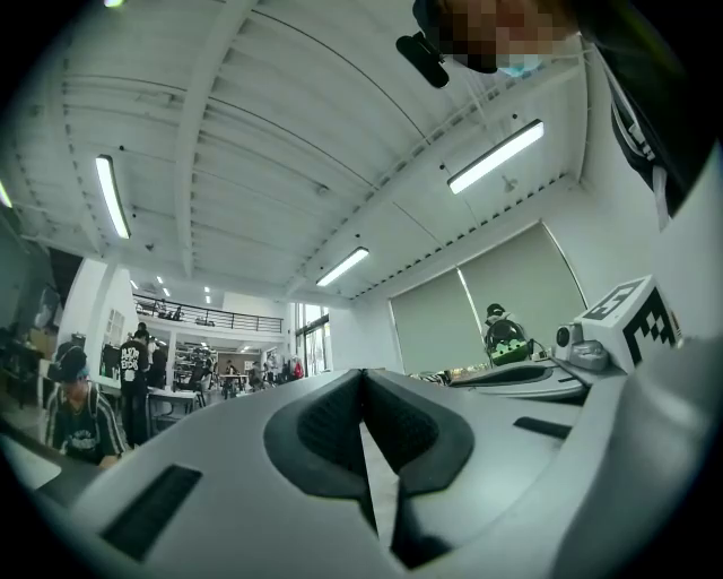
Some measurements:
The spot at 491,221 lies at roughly 8.9ft from the camera.
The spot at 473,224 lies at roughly 9.1ft from the camera.
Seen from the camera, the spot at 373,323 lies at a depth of 14.6ft.
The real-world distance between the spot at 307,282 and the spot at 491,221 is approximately 13.4ft.
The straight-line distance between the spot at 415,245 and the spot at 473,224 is 4.0ft.
